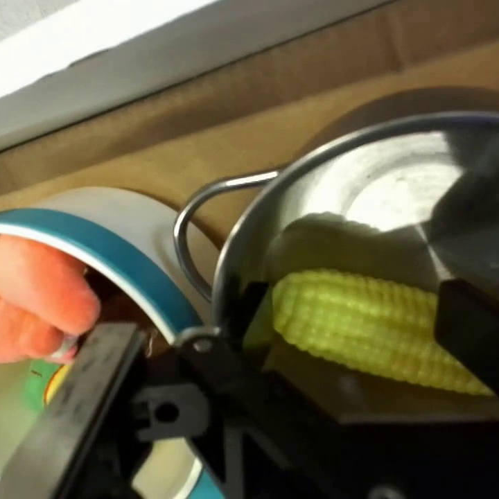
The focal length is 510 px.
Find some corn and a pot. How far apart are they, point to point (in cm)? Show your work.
Corn: pixel (375, 330), depth ≈ 15.7 cm
Pot: pixel (402, 197), depth ≈ 16.2 cm
Offset across the image ≈ 4.3 cm
Depth offset = 16.2 - 15.7 = 0.5 cm
Distance = √(offset across the image² + depth offset²) = √(4.3² + 0.5²) = 4.3 cm
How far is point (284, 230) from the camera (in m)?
0.17
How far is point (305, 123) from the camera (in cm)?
17.2
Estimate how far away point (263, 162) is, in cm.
18.3
